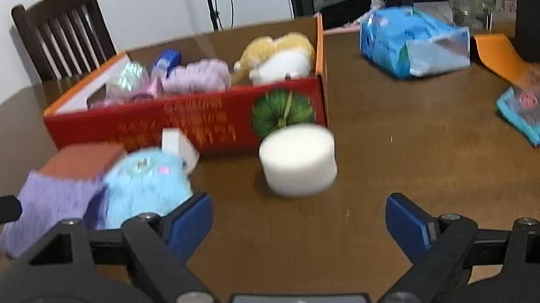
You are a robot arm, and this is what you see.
the white foam cylinder width across (millimeters): 56
farther of the fluffy lilac towel seen at 48,200 and the blue tissue pack seen at 411,44: blue tissue pack
nearer of the tan plush toy and the white foam cylinder: white foam cylinder
